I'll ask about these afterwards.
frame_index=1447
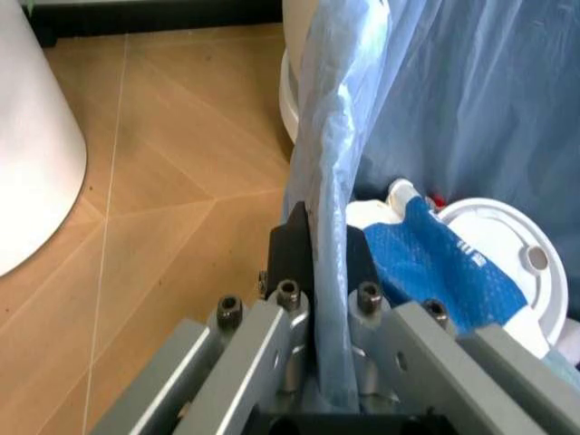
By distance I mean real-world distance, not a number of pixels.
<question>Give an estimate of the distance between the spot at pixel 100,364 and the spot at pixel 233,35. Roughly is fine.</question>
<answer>It's about 65 centimeters.</answer>
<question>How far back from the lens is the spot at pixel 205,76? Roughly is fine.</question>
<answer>Its depth is about 71 centimeters.</answer>
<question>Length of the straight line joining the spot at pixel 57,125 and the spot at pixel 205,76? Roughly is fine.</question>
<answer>approx 33 centimeters</answer>
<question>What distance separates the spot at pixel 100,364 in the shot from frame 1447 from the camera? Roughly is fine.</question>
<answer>43 centimeters.</answer>
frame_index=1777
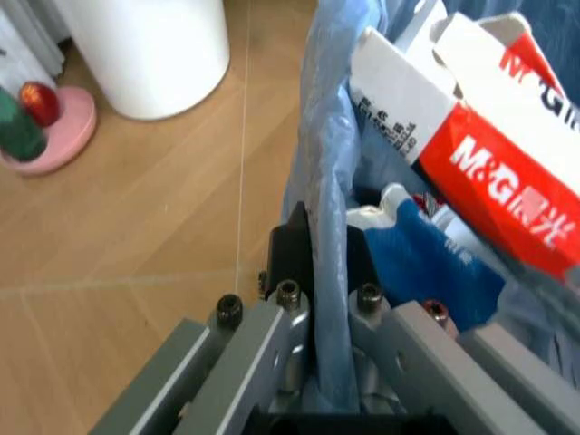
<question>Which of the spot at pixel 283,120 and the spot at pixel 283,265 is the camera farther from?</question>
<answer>It's the spot at pixel 283,120.</answer>
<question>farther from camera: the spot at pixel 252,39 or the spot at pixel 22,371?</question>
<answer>The spot at pixel 252,39 is further.</answer>
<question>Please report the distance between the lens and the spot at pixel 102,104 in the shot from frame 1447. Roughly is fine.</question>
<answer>65 centimeters or so.</answer>
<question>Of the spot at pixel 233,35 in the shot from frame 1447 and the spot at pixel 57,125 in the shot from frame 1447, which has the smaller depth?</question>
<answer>The spot at pixel 57,125 in the shot from frame 1447 is nearer the lens.</answer>
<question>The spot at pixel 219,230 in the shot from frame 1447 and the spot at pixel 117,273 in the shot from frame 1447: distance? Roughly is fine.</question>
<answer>Just about 18 centimeters.</answer>
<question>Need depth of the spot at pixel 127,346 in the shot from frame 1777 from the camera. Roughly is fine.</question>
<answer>46 centimeters from the camera.</answer>
